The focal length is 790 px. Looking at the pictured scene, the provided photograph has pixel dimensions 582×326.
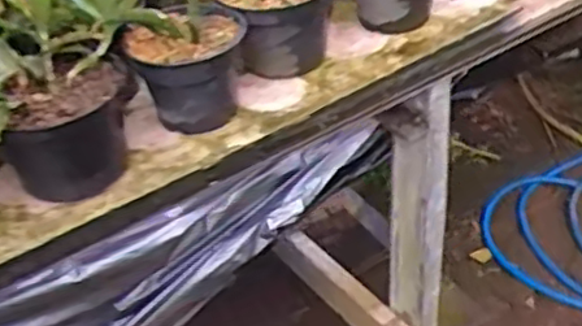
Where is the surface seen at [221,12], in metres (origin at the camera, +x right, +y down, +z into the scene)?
(-0.070, -0.152, 0.792)

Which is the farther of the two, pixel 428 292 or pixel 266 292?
pixel 266 292

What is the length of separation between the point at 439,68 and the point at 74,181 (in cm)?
43.3

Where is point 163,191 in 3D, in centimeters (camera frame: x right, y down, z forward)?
(-12.2, 2.7, 74.8)

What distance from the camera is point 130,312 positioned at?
1.411 meters

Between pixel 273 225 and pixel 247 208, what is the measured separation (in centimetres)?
6.7

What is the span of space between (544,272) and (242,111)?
166.7cm

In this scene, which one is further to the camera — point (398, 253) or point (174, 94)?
point (398, 253)

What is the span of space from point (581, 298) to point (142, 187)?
5.682 feet

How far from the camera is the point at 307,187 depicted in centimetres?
146.3

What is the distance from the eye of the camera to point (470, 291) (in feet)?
6.905

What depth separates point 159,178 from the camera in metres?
0.747

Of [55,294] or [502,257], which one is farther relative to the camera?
[502,257]

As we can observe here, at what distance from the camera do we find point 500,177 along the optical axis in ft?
8.266

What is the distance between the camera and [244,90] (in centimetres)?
85.9

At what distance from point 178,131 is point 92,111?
0.451 feet

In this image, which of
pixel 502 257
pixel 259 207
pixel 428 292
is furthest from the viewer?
pixel 502 257

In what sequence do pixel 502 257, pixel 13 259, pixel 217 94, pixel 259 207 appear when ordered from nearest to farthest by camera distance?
1. pixel 13 259
2. pixel 217 94
3. pixel 259 207
4. pixel 502 257

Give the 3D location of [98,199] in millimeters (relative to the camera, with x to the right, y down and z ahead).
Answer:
(-178, 34, 726)

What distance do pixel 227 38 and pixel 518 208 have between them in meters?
1.720

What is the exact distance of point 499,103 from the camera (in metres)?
2.572

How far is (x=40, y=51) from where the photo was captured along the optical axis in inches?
28.82

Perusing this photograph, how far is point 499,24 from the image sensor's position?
3.093 ft
